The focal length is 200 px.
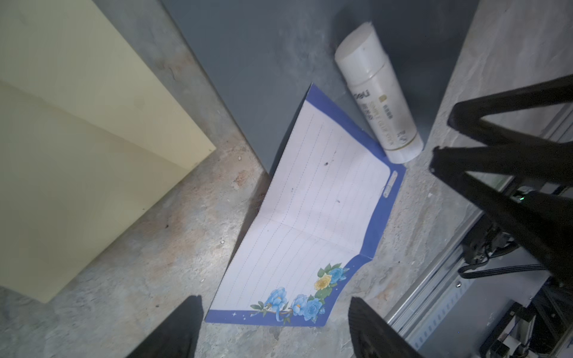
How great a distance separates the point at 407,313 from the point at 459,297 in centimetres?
14.2

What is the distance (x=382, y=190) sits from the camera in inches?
7.11

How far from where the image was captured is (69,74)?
0.081 metres

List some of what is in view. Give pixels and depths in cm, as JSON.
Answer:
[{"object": "envelope", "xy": [78, 139], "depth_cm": 8.8}]

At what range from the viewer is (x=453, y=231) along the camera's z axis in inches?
10.53

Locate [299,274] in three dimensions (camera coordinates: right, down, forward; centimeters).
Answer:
(1.9, 6.7, 17.0)

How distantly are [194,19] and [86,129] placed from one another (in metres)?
0.066

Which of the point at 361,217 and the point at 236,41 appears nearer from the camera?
the point at 236,41

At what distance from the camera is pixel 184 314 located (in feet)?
0.249

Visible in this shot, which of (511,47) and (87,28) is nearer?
(87,28)

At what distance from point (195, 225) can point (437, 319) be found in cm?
40.8

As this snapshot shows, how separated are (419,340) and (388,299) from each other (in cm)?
14.3

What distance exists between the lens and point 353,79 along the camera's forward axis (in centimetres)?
12.4

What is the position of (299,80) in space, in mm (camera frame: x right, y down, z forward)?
(14, -63, 121)

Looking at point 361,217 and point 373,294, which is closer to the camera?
point 361,217

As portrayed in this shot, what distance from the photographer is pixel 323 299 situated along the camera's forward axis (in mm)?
193

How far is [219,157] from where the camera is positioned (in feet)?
0.377

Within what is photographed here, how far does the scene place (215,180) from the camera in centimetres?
11.8
